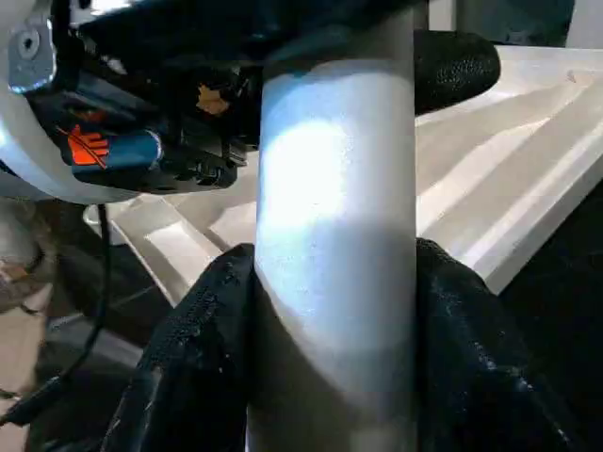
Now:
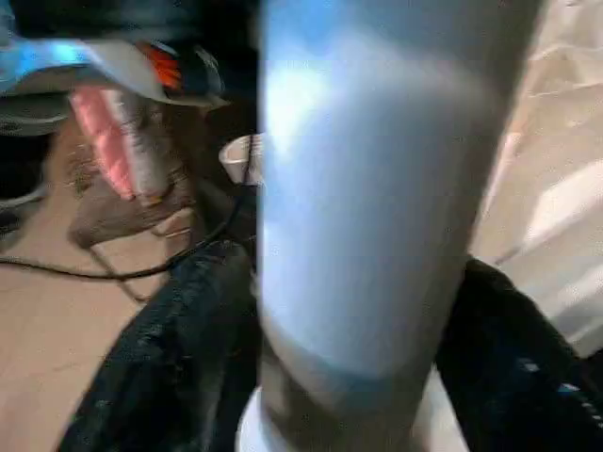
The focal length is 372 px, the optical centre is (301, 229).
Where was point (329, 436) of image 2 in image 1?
out of view
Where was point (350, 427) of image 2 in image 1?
out of view
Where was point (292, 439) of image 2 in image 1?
out of view
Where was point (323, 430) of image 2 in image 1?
out of view
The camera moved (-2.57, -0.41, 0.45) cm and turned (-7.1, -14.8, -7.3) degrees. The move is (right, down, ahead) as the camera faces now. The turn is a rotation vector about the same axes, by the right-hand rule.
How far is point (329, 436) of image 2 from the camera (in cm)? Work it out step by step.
In image 1: out of view, so can't triangulate
Depth by eye ≈ 7.4 cm
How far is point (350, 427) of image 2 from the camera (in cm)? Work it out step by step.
In image 1: out of view, so can't triangulate
Depth by eye ≈ 7.3 cm
